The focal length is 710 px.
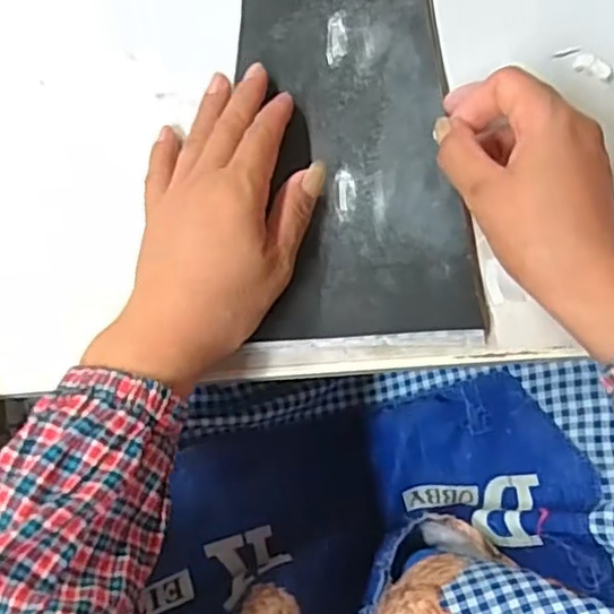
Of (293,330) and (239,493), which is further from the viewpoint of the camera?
(239,493)

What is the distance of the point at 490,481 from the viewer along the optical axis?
1.486 feet

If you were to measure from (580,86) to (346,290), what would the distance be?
18.5 centimetres

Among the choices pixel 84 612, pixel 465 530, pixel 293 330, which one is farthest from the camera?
pixel 465 530

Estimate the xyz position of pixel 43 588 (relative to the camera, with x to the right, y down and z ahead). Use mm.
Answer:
(-102, 110, 274)

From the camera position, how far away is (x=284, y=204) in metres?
0.375

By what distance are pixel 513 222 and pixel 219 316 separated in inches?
5.69

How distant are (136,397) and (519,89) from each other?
229 millimetres

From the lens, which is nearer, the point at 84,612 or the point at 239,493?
the point at 84,612

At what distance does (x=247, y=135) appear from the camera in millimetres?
375

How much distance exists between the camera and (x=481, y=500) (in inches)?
17.89

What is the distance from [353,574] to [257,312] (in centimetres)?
19.1

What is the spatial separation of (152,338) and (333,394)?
20.9cm

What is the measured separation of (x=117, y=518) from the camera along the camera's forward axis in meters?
0.304

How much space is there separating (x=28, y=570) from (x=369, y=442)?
26.8 cm

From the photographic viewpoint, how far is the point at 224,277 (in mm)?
338

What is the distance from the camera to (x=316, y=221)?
0.395m

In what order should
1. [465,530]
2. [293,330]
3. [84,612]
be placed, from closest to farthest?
[84,612] < [293,330] < [465,530]

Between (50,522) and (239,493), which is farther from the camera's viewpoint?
(239,493)

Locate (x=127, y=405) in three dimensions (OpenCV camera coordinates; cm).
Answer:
(-7.8, 4.3, 31.1)

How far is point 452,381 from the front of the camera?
0.479 meters

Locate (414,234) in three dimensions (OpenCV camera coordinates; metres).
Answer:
(0.059, -0.039, 0.390)

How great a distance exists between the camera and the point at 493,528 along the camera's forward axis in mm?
416
